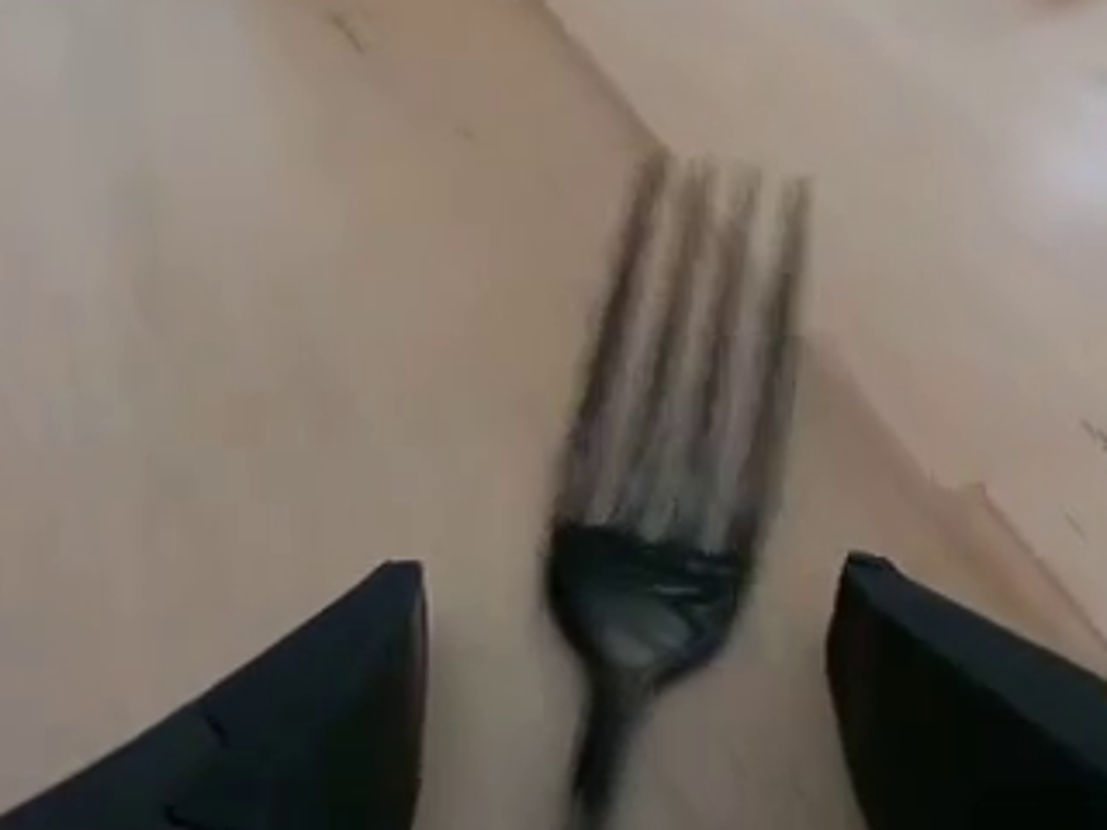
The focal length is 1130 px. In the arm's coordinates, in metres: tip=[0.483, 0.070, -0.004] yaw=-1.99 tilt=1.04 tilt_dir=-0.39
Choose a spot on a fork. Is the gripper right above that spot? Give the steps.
Fork: at (655, 440)
Where the gripper would land: (647, 613)
Gap right in the picture ≈ 0.002 m
Gap up in the picture ≈ 0.022 m
Picture right, in the arm's axes = (cos(yaw), sin(yaw)) = (cos(-1.99), sin(-1.99)) = (-0.407, -0.913)
Picture up, in the arm's axes = (-sin(yaw), cos(yaw)) = (0.913, -0.407)
Move = gap right · picture right + gap up · picture up = 0.002 · (-0.407, -0.913) + 0.022 · (0.913, -0.407) = (0.019, -0.011) m
Target = tip + move = (0.483, 0.070) + (0.019, -0.011) = (0.502, 0.059) m
Length of the move = √(0.019² + (-0.011)²) = 0.022 m
Lined up (within 0.02 m)? 0.022 ≥ 0.02, so no
